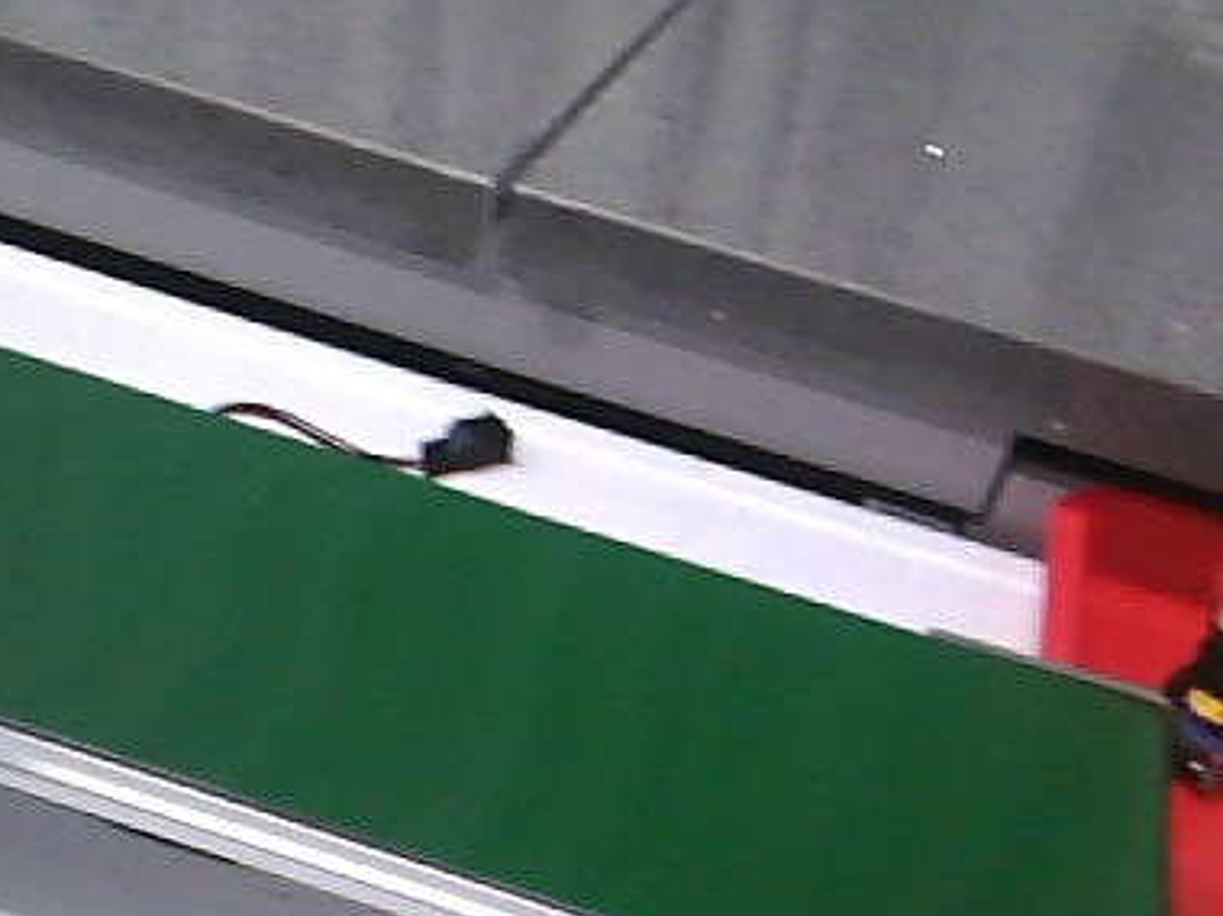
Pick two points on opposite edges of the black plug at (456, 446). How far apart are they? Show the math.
True span ≈ 3.8 cm
Opposite edges: (421, 456), (511, 433)
Apparent span = sqrt((511 - 421)^2 + (456 - 433)^2) = 93 px
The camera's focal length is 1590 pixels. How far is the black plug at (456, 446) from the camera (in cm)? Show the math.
Distance = focal length * true span / apparent span = 1590 * 3.8 / 93 = 65.0 cm
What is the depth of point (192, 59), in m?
0.650
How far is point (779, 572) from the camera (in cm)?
61.2
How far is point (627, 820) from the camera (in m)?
0.402
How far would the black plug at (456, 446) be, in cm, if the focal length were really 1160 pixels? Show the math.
Distance = focal length * true span / apparent span = 1160 * 3.8 / 93 = 47.4 cm
